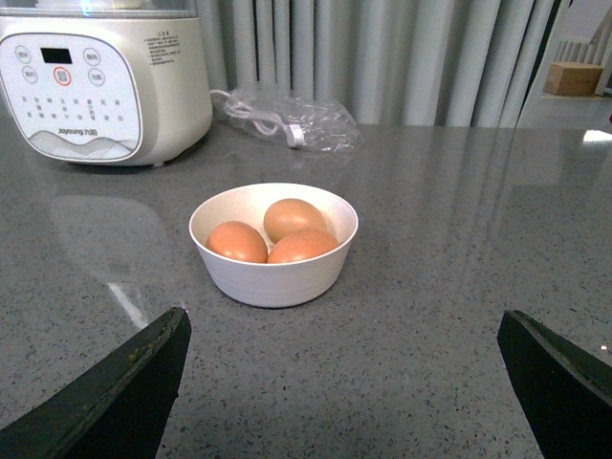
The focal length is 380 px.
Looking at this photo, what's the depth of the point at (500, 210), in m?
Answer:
0.39
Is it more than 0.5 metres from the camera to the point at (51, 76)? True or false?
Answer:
False
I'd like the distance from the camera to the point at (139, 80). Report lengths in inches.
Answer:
15
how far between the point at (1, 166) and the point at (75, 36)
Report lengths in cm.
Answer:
22
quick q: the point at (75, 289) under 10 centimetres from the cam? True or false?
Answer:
False
